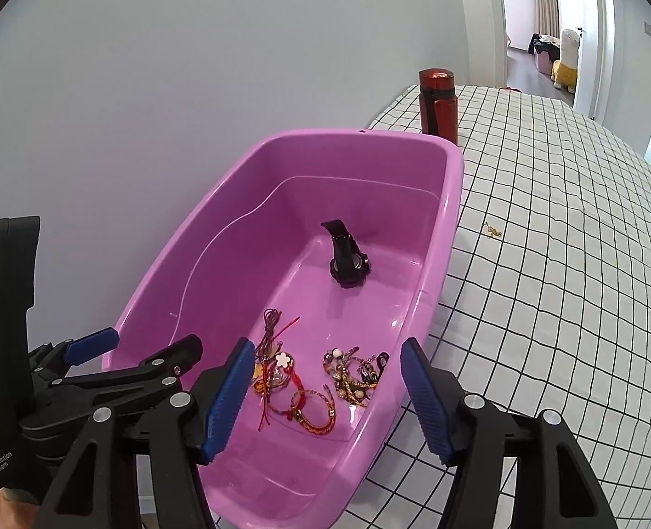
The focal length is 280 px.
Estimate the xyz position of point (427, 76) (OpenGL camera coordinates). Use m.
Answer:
(0.171, 0.324, -0.383)

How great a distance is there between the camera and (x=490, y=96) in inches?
25.29

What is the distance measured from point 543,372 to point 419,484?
0.648ft

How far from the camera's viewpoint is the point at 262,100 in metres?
0.374

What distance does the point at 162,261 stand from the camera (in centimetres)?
24.6

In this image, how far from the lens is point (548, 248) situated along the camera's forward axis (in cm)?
33.7

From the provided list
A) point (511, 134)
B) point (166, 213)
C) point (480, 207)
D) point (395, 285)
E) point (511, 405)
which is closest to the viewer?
point (511, 405)

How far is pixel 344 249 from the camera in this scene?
1.169 feet

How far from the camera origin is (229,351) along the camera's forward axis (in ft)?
1.124

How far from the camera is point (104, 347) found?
167mm

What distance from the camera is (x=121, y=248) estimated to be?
0.274m

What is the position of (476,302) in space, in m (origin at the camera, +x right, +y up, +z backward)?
(0.197, -0.048, -0.329)

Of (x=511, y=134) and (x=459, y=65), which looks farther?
(x=459, y=65)

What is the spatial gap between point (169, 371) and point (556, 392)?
0.386m

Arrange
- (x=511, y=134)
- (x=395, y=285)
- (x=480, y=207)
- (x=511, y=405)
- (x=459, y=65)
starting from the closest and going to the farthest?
(x=511, y=405)
(x=395, y=285)
(x=480, y=207)
(x=511, y=134)
(x=459, y=65)

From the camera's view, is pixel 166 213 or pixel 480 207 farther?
pixel 480 207

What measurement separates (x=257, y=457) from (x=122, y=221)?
326 millimetres

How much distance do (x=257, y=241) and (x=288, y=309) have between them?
0.105 meters

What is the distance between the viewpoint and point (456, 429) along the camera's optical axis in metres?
0.063

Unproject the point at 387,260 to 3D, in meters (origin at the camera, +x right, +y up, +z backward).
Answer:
(0.089, 0.006, -0.395)

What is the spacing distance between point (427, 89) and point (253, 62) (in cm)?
28.8

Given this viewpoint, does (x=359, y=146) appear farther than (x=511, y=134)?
No

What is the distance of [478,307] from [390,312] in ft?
0.388
